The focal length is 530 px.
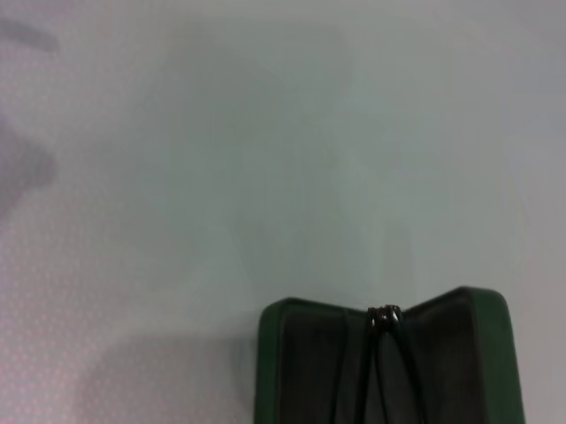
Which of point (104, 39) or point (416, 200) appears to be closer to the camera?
point (104, 39)

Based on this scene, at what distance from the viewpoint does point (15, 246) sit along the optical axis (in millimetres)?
176

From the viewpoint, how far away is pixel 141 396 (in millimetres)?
185

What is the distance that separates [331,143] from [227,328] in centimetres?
11.3

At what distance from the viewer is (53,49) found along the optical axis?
0.204 meters

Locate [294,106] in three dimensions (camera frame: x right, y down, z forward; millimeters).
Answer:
(3, -54, 268)

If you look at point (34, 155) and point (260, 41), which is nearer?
point (34, 155)

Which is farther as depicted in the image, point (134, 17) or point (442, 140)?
point (442, 140)

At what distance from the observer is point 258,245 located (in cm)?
23.0

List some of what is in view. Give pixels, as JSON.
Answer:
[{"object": "open case", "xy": [385, 362]}, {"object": "black glasses", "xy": [382, 319]}]

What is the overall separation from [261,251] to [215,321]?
37 millimetres

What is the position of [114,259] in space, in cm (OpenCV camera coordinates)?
(-6.3, 1.7, 19.4)

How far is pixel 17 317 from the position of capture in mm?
171

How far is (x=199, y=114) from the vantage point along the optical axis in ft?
0.766

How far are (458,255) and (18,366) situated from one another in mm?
230

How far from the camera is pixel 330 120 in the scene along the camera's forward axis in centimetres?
28.0

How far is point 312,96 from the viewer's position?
10.93 inches

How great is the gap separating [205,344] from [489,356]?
0.101 meters
